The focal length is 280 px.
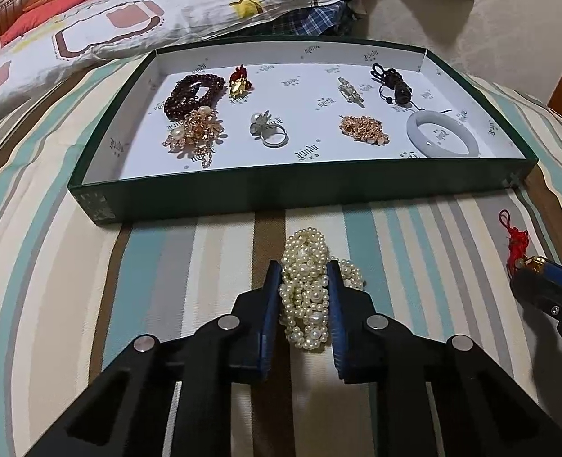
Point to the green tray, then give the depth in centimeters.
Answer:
(304, 190), 14.2 centimeters

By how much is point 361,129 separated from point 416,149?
0.05 m

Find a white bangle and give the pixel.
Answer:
[442,134]

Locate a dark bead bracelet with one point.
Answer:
(190,89)

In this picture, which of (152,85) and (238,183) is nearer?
(238,183)

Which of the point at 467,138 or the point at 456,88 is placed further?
the point at 456,88

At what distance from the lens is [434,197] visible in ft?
0.54

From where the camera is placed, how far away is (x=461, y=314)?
0.390ft

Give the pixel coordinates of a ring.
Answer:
(271, 132)

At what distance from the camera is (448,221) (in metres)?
0.15

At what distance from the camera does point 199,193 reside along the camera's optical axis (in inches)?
5.28

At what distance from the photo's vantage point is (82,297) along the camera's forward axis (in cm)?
12.0

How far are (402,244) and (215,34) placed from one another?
1.975 feet

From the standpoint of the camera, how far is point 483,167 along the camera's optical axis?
0.14 metres

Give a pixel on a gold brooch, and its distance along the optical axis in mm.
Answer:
(196, 132), 179 mm

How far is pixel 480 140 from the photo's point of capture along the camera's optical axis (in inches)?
8.08

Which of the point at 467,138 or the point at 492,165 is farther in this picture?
the point at 467,138

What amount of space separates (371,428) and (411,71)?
0.36 m

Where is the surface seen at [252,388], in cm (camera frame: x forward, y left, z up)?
(10.3, 1.3, -6.8)

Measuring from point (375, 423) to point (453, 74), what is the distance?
32.0cm

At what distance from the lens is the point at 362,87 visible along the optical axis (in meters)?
0.24

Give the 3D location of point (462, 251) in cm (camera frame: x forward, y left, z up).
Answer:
(14.0, -10.7, -1.7)
